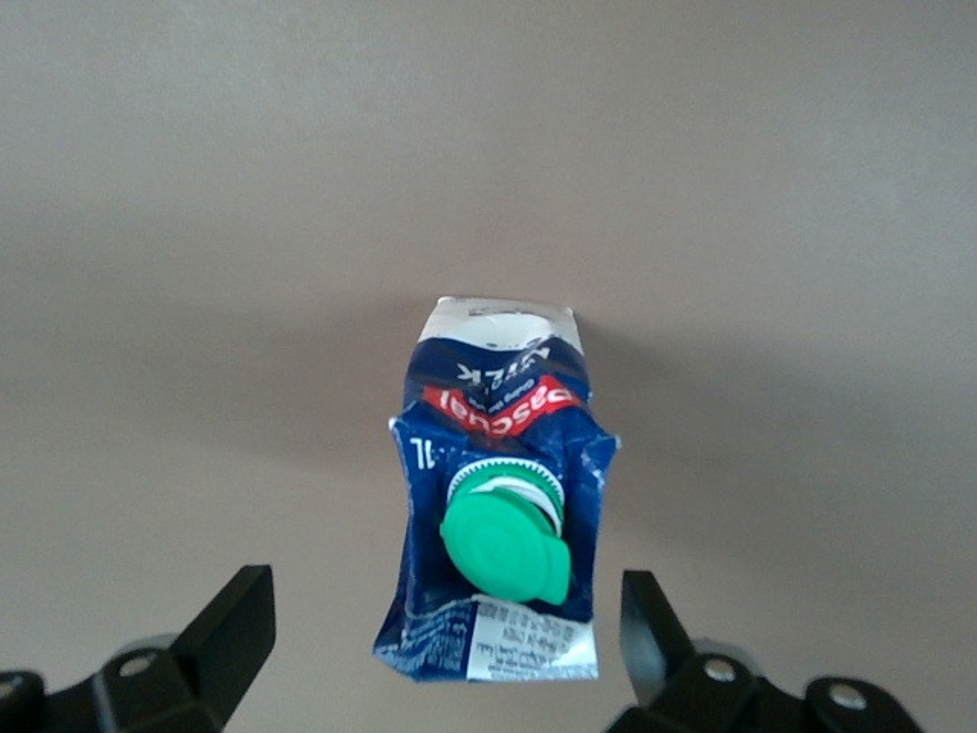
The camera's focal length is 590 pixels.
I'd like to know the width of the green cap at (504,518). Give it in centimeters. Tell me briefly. The physical width of the green cap at (504,518) comes out to 2.7 cm.
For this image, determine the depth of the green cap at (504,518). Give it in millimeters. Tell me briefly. The distance from the camera to the green cap at (504,518) is 131 mm.
